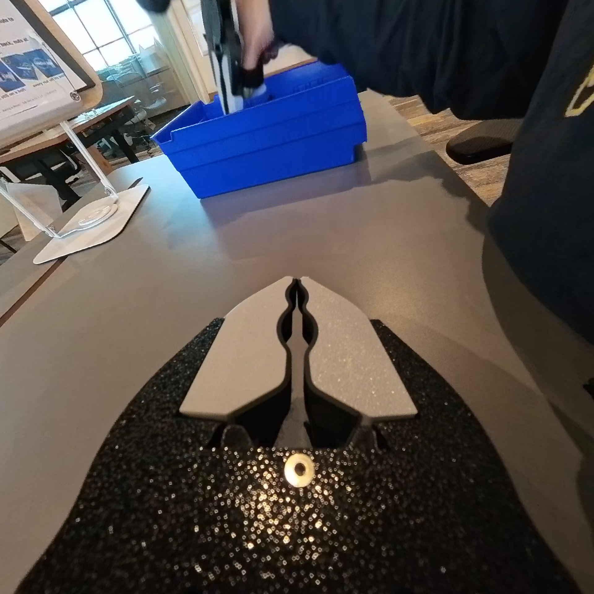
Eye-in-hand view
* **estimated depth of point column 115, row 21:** 444 cm
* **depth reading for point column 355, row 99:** 30 cm
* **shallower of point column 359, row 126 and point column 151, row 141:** point column 359, row 126
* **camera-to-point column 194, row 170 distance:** 39 cm
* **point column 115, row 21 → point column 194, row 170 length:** 693 cm
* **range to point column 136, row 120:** 410 cm
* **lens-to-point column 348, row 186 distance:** 33 cm
